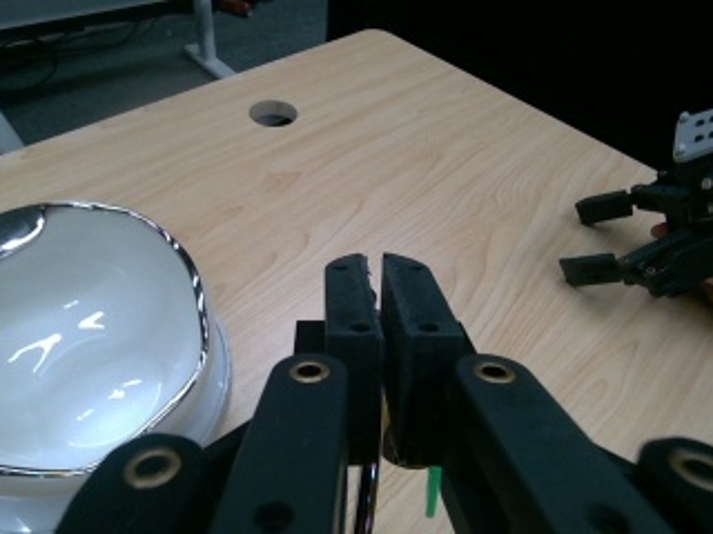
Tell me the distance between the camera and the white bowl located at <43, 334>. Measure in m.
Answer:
About 0.255 m.
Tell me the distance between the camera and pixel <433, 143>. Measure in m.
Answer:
About 0.493 m.
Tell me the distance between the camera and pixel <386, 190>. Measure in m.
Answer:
About 0.434 m.
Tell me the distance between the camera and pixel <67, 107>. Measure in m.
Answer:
About 1.529 m.
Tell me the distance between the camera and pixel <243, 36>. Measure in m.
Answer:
About 2.047 m.
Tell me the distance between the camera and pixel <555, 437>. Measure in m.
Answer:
About 0.060 m.
